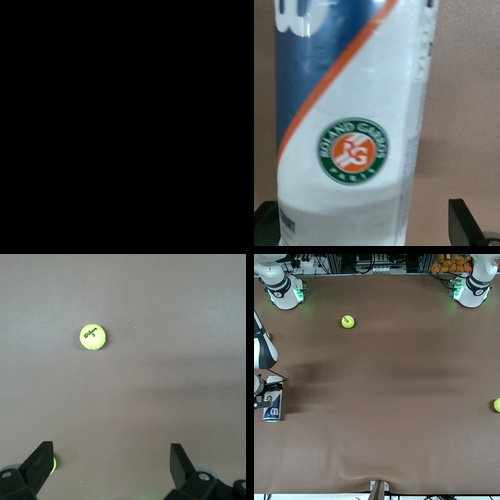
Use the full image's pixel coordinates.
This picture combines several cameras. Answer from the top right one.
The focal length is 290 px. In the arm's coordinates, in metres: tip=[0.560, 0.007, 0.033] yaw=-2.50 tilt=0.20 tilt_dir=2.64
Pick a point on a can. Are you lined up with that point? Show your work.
Can: at (353, 108)
Spot straight below the gripper: (364, 205)
Error right in the image ≈ -0.003 m
Error up in the image ≈ 0.072 m
Image right, in the arm's axes = (cos(yaw), sin(yaw)) = (cos(-2.50), sin(-2.50)) = (-0.801, -0.598)
Image up, in the arm's axes = (-sin(yaw), cos(yaw)) = (0.598, -0.801)
Move = error right * image right + error up * image up = -0.003 * (-0.801, -0.598) + 0.072 * (0.598, -0.801) = (0.045, -0.056) m
Target = tip + move = (0.560, 0.007) + (0.045, -0.056) = (0.605, -0.049) m
Distance to move = sqrt(0.045^2 + (-0.056)^2) = 0.072 m
Lined up (within 0.02 m)? 0.072 >= 0.02, so no
